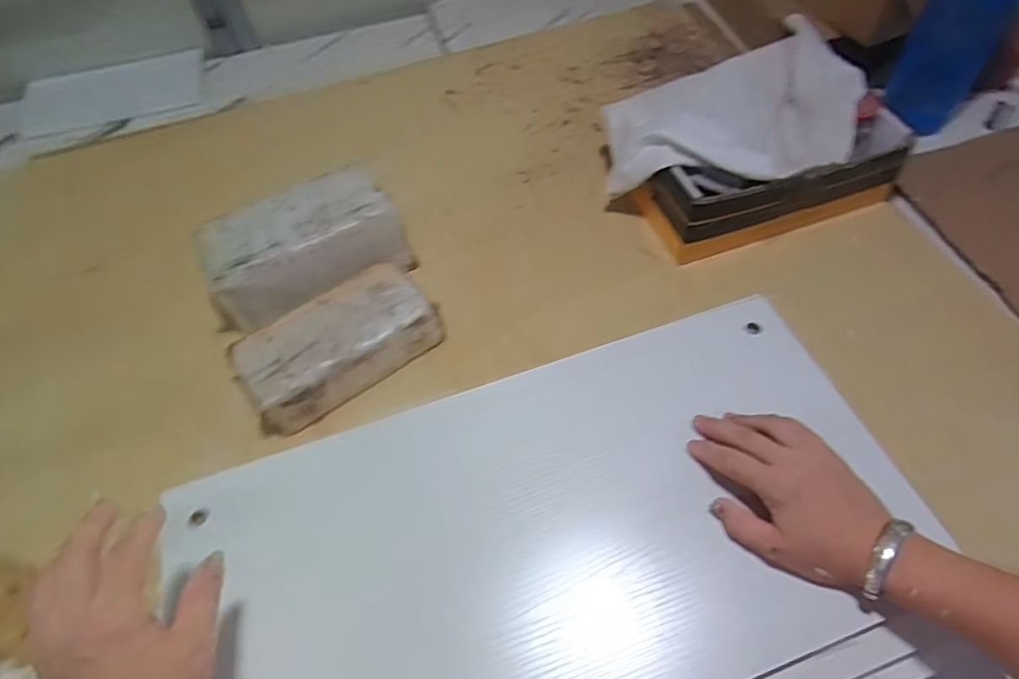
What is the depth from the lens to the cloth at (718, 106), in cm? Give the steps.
Edge pixels: (609, 145), (865, 76)
True size across the view ≈ 32.5 cm
Size in pixels = √((865 - 609)² + (145 - 76)²) = 265 px
Focal length ≈ 570 px
Distance = focal length × true size / size in pixels = 570 × 32.5 / 265 = 69.9 cm
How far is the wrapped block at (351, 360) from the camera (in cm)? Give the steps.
Edge pixels: (247, 399), (426, 297)
True size across the view ≈ 22.8 cm
Size in pixels = √((426 - 247)² + (399 - 297)²) = 206 px
Distance = focal length × true size / size in pixels = 570 × 22.8 / 206 = 63.1 cm
